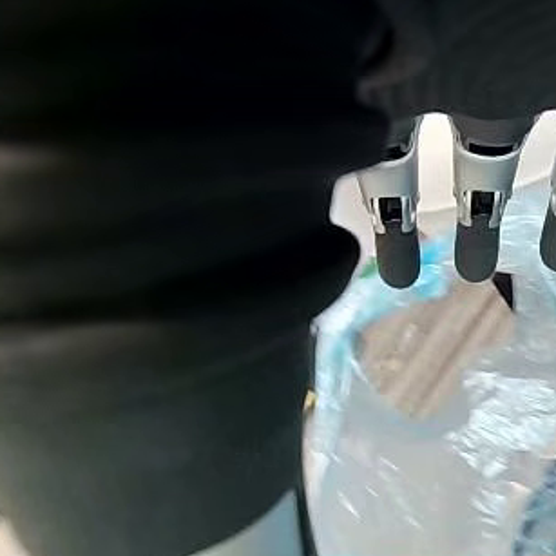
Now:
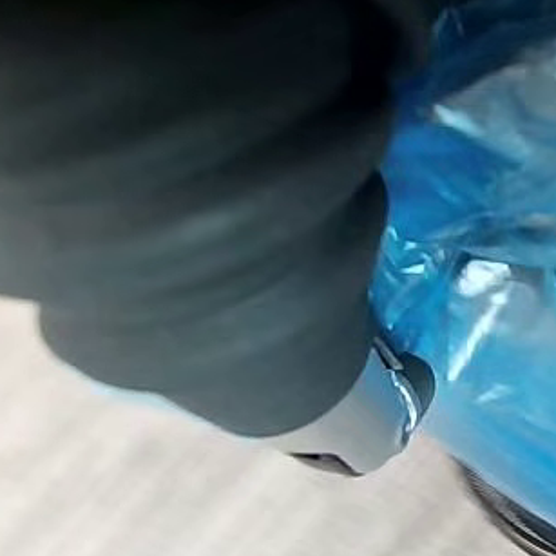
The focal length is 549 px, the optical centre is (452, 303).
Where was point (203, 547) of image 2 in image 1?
out of view
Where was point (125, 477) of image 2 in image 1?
out of view
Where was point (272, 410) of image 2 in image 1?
on the gripper
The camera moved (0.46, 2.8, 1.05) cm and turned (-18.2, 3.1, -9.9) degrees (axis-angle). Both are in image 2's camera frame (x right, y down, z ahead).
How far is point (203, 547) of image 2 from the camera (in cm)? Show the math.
Same point in image 1: out of view, so can't triangulate
Depth ≈ 76.0 cm
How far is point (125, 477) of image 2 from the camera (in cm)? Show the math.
Same point in image 1: out of view, so can't triangulate
Depth ≈ 94.2 cm
